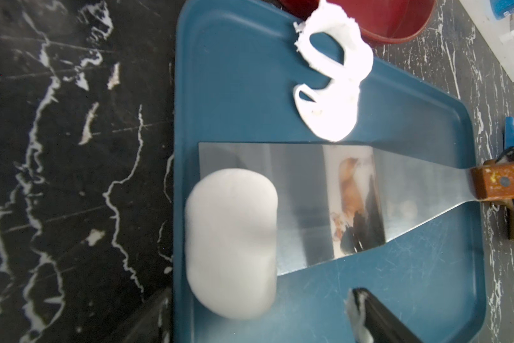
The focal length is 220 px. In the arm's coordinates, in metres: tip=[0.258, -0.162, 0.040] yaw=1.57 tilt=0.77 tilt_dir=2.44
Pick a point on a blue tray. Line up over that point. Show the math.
Blue tray: pixel (239, 69)
Going straight down, the gripper lands at: (235, 277)
Offset right in the image ≈ 0.001 m
Offset up in the image ≈ 0.114 m
Image right, in the arm's axes = (cos(yaw), sin(yaw)) = (cos(1.57), sin(1.57)) = (0.001, 1.000)
Image up, in the arm's axes = (-sin(yaw), cos(yaw)) = (-1.000, 0.001)
Move = offset right × image right + offset up × image up = 0.001 × (0.001, 1.000) + 0.114 × (-1.000, 0.001) = (-0.114, 0.001) m
Goal = tip + move = (0.258, -0.162) + (-0.114, 0.001) = (0.144, -0.161) m
Length of the move = √((-0.114)² + 0.001²) = 0.114 m
Lined up before moving (within 0.02 m)? 0.114 ≥ 0.02, so no
